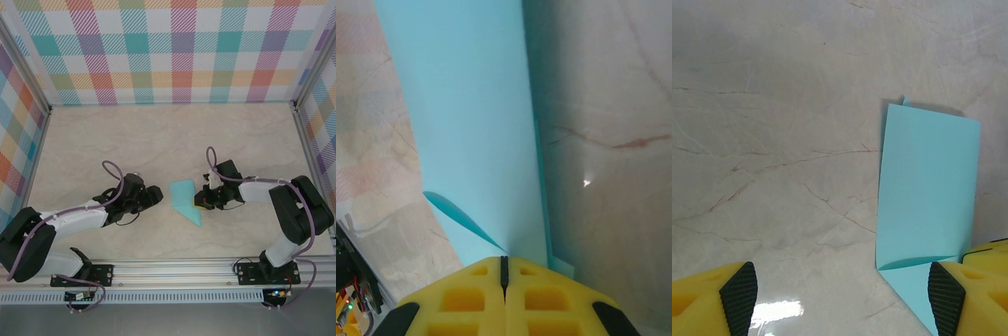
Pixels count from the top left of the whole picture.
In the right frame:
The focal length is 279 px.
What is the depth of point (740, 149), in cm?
11.7
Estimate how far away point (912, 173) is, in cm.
18.3
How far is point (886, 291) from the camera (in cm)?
17.5
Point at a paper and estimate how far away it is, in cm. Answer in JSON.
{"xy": [929, 183], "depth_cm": 19.2}
